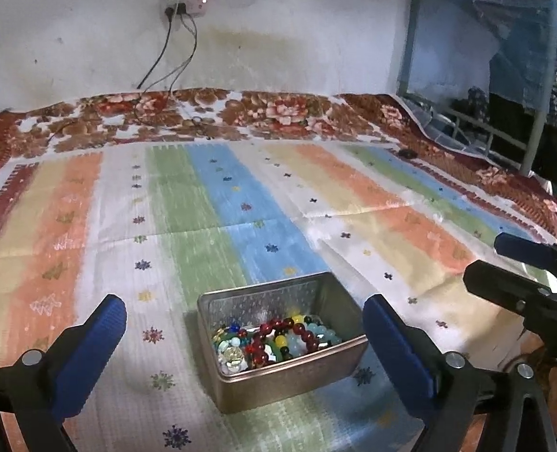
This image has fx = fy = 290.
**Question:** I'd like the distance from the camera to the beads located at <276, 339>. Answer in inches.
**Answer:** Approximately 11.7 in

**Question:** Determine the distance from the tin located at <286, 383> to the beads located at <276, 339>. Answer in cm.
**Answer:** Approximately 7.9 cm

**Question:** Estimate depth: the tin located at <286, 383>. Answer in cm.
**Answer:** Approximately 22.0 cm

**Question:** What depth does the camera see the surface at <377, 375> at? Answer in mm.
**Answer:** Approximately 271 mm

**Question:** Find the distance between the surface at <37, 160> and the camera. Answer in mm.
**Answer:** Approximately 576 mm

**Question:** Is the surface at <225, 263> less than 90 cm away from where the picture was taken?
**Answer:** Yes

